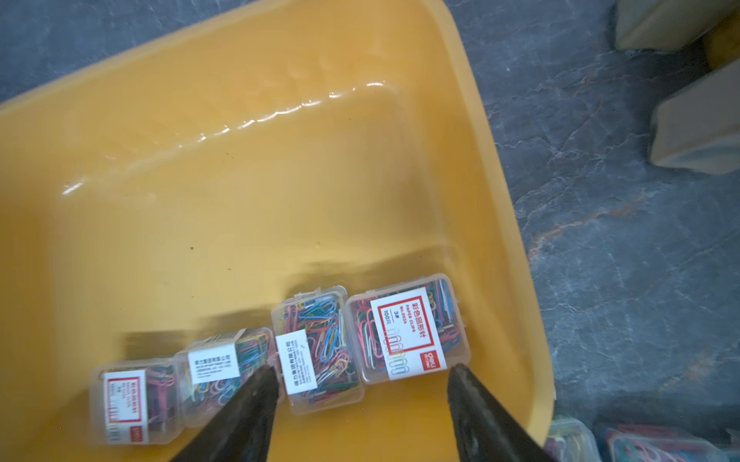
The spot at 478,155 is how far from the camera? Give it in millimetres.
The depth is 122 mm.
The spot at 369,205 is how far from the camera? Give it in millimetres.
The depth is 192 mm.
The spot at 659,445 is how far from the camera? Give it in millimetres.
The depth is 143 mm.
